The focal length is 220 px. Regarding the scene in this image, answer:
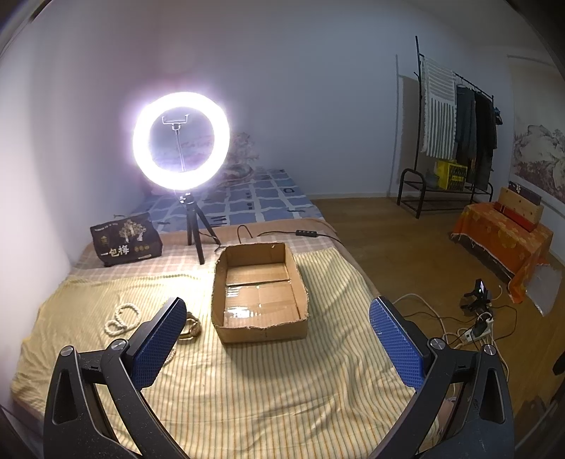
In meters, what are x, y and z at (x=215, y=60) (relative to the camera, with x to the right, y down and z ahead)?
(-0.492, -1.385, 1.263)

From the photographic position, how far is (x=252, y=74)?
1.385 metres

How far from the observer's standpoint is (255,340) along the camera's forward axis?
1.185ft

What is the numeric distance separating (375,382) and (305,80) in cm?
194.6

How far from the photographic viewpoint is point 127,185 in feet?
3.333

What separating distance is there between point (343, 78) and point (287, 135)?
752 millimetres

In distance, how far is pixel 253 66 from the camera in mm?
1348

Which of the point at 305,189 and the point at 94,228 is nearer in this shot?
the point at 94,228

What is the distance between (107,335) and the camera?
340 millimetres

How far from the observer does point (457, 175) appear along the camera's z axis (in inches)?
61.16

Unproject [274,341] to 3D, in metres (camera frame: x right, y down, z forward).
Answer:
(-0.006, 0.200, 0.373)

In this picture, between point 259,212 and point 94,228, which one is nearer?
point 94,228

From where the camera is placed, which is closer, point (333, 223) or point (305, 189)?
point (333, 223)

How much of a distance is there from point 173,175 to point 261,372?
1.690 feet

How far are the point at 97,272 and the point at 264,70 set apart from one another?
175.2 centimetres

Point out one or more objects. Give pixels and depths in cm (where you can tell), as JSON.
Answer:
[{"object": "open empty cardboard box", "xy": [260, 293], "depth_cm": 48.2}, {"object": "necklace", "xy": [122, 319]}, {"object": "wooden floor", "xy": [406, 254], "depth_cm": 117.1}]

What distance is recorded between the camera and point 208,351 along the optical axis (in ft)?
1.147

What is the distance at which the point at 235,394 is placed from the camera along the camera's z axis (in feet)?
0.904
